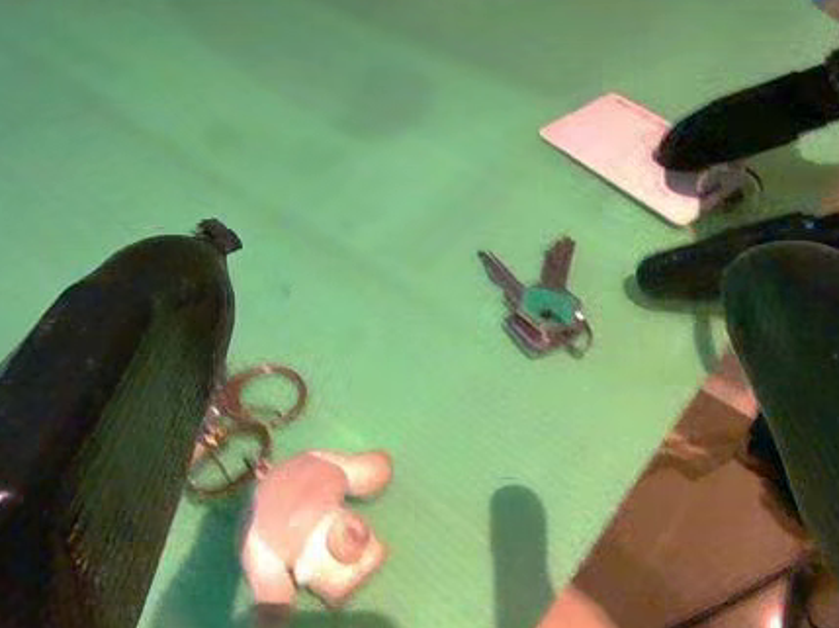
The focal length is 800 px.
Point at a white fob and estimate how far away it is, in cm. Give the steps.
Location: (306, 521)
Edges: (311, 592), (321, 451)
Size in the image = √((321 − 311)² + (592 − 451)²) = 141 px
True size ≈ 3.9 cm
Depth = focal length × true size / size in the image = 800 × 3.9 / 141 = 22.1 cm
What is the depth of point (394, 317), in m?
0.293
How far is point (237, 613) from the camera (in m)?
0.216
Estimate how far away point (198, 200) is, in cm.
34.0
